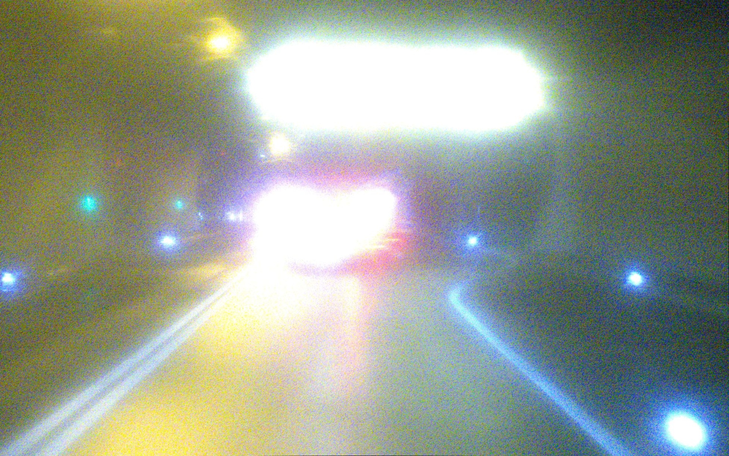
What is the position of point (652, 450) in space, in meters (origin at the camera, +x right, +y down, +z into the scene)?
(1.78, 1.38, 7.97)

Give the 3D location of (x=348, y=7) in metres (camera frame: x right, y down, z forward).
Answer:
(-0.39, -6.18, 37.56)

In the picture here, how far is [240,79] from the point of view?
1486 inches

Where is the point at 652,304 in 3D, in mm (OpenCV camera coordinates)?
(4599, 1274, 20608)

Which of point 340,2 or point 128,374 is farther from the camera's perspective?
point 340,2

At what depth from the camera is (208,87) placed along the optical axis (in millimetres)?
37691

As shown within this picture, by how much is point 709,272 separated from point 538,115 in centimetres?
1452

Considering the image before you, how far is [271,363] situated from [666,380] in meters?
26.9

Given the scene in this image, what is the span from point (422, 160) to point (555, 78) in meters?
4.53

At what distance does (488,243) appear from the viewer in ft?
125

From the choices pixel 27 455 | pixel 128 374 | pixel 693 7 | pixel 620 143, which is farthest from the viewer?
pixel 620 143

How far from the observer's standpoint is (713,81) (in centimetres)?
2321

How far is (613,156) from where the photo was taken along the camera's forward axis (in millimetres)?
37590

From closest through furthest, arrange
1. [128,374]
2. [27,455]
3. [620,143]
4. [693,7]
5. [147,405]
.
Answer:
[27,455] < [147,405] < [128,374] < [693,7] < [620,143]

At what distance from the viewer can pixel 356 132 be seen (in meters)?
38.0

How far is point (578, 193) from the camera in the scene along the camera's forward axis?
37.7m

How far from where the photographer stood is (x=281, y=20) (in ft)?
124

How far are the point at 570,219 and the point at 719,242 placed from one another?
14.7 m

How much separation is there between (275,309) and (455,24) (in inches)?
383

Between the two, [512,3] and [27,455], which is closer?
[27,455]

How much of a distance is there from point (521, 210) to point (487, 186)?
4.02ft

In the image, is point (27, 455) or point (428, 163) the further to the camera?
point (428, 163)

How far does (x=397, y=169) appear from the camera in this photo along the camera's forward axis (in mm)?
38036
